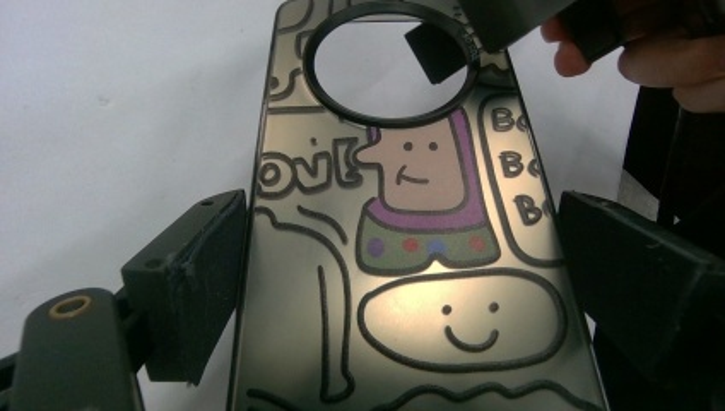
(1) camera-to-point at column 618, row 96 minus camera-to-phone case at column 411, row 257? Report lengths in centimeters.
Solution: 24.5
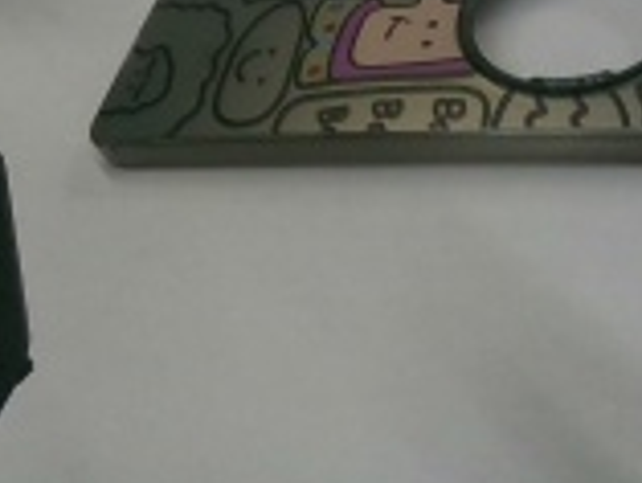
(2) camera-to-point at column 18, row 178 minus camera-to-point at column 79, row 378? Report lengths in centimeters.
Solution: 5.3
